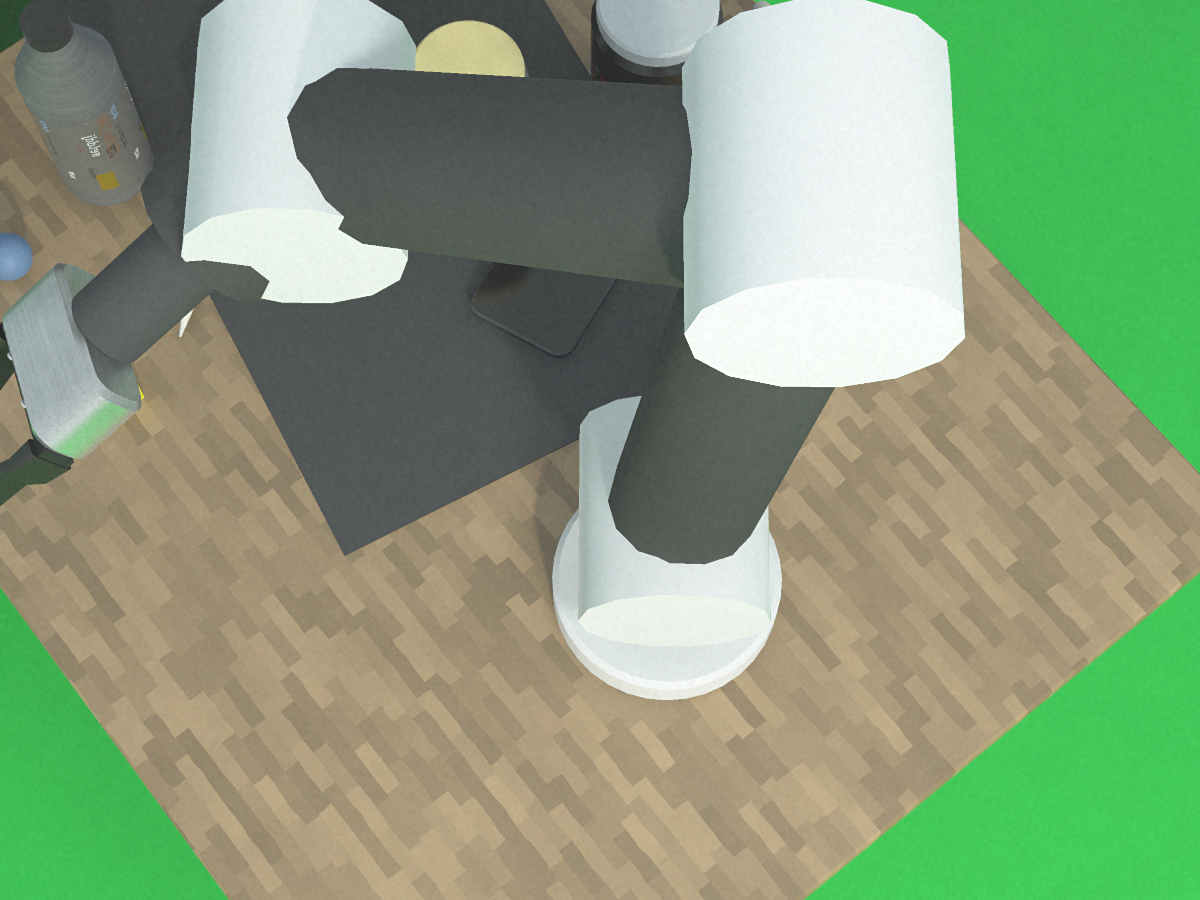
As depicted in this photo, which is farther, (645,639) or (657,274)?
(645,639)

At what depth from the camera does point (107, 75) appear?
136.4cm

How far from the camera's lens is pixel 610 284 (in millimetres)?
1456

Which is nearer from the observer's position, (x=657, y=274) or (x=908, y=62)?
(x=908, y=62)

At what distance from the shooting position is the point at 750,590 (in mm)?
1212

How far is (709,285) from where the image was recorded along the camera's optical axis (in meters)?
0.829

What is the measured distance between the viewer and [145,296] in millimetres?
1094

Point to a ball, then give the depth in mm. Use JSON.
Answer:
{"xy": [14, 256], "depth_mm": 1439}

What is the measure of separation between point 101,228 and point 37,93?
0.144 m

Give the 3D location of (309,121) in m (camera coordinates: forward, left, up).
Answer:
(1.016, 0.135, 0.153)

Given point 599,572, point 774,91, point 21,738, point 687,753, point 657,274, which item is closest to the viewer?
point 774,91

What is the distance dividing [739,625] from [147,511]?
0.410 m

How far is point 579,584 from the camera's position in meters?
1.245

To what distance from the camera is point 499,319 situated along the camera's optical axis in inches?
56.93

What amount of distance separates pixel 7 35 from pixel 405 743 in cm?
86.6

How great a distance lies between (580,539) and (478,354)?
236mm

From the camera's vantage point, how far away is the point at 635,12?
140.9 centimetres

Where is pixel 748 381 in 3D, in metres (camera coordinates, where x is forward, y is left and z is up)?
(0.949, -0.065, 0.030)
